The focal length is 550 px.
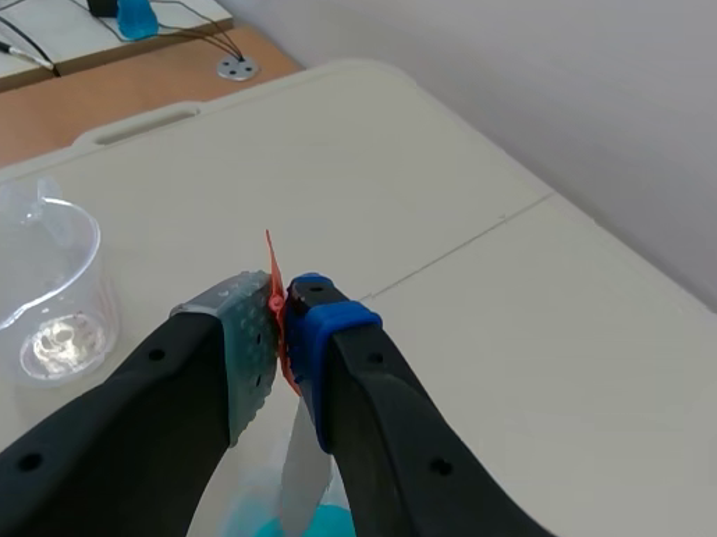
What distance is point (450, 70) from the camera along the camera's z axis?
715mm

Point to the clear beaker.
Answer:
(16,287)

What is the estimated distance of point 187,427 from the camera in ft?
0.290

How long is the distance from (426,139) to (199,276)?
0.260 m

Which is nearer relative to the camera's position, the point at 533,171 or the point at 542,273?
the point at 542,273

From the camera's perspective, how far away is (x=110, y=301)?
1.067 feet

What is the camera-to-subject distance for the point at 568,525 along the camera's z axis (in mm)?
323

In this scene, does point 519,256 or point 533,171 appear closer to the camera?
point 519,256

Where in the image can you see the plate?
[301,480]

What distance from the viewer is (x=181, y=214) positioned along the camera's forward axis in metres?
0.437

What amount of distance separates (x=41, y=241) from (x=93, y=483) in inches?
12.47

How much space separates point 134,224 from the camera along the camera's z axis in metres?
0.423

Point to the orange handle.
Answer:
[279,316]

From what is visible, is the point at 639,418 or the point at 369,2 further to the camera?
the point at 369,2

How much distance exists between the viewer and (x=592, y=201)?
637mm

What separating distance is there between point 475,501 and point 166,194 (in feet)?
1.422

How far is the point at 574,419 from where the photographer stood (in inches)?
14.41

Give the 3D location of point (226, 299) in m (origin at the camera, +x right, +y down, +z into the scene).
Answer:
(-0.027, 0.006, 0.109)

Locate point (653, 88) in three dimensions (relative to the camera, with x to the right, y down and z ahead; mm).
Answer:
(282, -173, 532)

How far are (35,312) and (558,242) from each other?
39.0 cm
